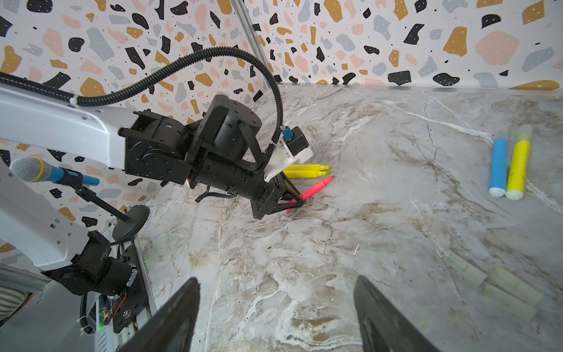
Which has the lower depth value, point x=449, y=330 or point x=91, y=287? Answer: point x=449, y=330
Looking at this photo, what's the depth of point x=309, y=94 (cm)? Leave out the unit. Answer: 66.7
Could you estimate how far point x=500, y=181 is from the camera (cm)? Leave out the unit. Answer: 27.3
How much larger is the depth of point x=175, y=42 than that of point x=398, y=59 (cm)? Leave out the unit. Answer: 14.7
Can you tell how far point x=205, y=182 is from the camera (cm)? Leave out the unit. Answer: 29.1
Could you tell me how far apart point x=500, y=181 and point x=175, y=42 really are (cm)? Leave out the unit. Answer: 85.1
